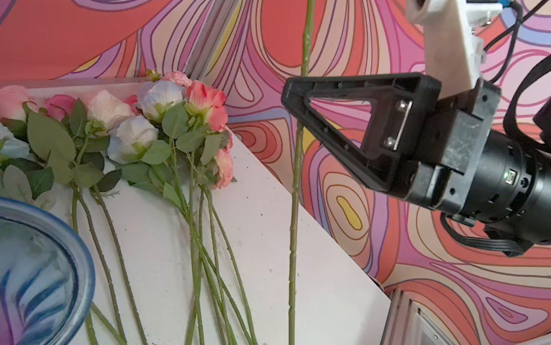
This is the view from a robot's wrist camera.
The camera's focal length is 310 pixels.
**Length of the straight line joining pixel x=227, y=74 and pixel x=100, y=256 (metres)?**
0.532 metres.

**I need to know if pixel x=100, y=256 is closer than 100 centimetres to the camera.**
Yes.

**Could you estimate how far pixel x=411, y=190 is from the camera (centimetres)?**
15.1 centimetres.

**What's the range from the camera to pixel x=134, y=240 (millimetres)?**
463 millimetres.

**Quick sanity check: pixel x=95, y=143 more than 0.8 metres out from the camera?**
No.

